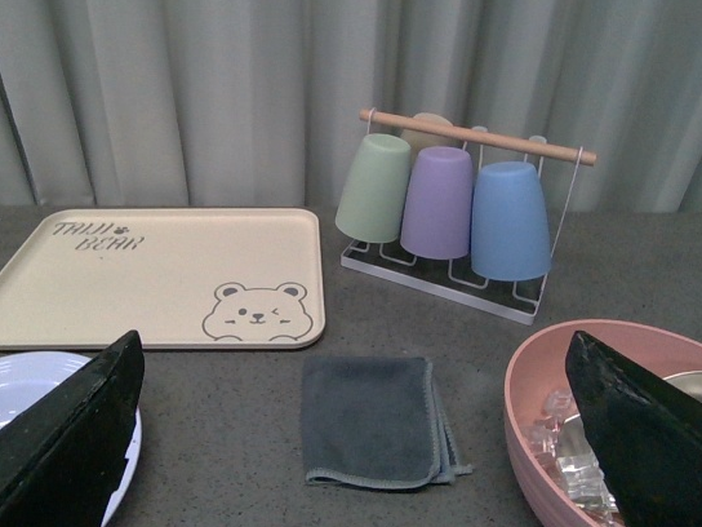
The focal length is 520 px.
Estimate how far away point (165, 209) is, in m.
0.75
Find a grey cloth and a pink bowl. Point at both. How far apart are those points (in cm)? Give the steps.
Grey cloth: pixel (374, 425), depth ≈ 42.7 cm
Pink bowl: pixel (536, 371), depth ≈ 40.2 cm
Gap across the image ≈ 13.4 cm
Depth gap = 42.7 − 40.2 = 2.5 cm
Distance = √(gap across the image² + depth gap²) = √(13.4² + 2.5²) = 13.6 cm
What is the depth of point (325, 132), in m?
0.73
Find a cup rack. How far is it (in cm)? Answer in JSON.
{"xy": [449, 279], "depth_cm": 60.4}
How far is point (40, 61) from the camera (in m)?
0.66
